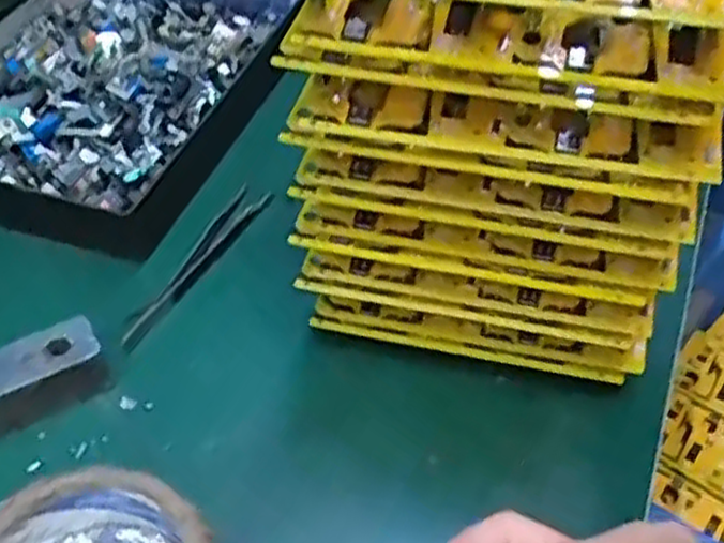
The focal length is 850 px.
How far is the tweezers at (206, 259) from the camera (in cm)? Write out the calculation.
Edges: (265, 194), (123, 350)
Actual size across the view ≈ 10.6 cm
Size in pixels = √((265 − 123)² + (350 − 194)²) = 211 px
Distance = focal length × actual size / size in pixels = 850 × 10.6 / 211 = 42.7 cm
